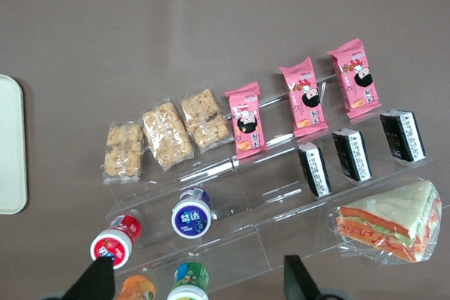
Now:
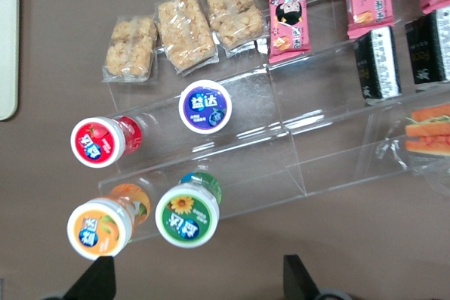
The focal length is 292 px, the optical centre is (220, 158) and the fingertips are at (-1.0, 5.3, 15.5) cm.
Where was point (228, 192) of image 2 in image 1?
[213, 273]
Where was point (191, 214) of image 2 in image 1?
out of view
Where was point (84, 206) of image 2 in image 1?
out of view
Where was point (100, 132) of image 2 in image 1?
[113, 244]
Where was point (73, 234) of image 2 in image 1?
out of view
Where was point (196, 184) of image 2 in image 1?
[190, 284]
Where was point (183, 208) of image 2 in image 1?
out of view
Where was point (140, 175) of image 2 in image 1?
[144, 266]
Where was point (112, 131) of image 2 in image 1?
[122, 242]
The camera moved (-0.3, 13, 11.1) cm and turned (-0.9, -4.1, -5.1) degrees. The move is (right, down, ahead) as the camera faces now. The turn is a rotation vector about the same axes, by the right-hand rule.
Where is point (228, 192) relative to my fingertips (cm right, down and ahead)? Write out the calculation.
Match in image 1: (213, 273)
Lens distortion: small
Without the rotation = (213, 273) rotated by (0.9, 4.1, 5.1) degrees = (224, 268)
Parallax in y = 268 - 192 = 76 px
Pixels from centre = 268 - 158 = 110 px
Depth = (focal length × move down - pixels from centre × move ahead) / parallax = (292 × 13 - 110 × 11.1) / 76 = (3796 - 1221) / 76 = 2575 / 76 = 33.9 cm
Right of the camera = (x - centre x) × depth / focal length = (228 - 220) × 33.9 / 292 = 0.9 cm
Down from the camera = (y - centre y) × depth / focal length = (192 - 158) × 33.9 / 292 = 3.9 cm
Offset = (right, down, depth) - fingertips = (0.9, 3.9, 33.9) - (-1.0, 5.3, 15.5) = (1.9, -1.4, 18.4) cm
If I closed now, would that point be between the fingertips? no
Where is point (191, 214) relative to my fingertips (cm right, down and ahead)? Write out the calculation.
Match in image 1: out of view, so can't triangulate
Estimated depth ≈ 25.2 cm
Right of the camera = (x - centre x) × depth / focal length = (191 - 220) × 25.2 / 292 = -2.5 cm
Down from the camera = (y - centre y) × depth / focal length = (214 - 158) × 25.2 / 292 = 4.8 cm
Offset = (right, down, depth) - fingertips = (-2.5, 4.8, 25.2) - (-1.0, 5.3, 15.5) = (-1.5, -0.5, 9.7) cm
If I closed now, would that point be between the fingertips? no
